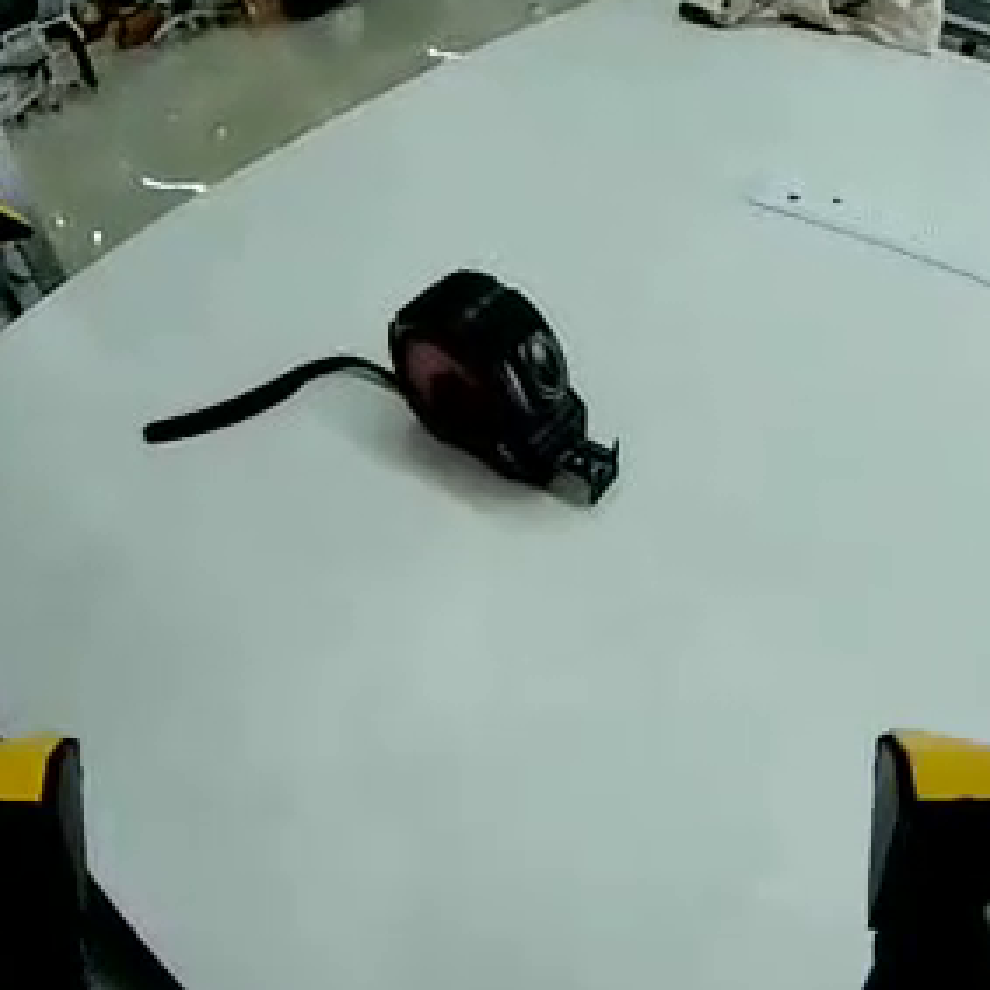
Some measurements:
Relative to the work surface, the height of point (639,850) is 0 mm.
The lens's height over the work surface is 272 mm.
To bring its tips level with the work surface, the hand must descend 141 mm.
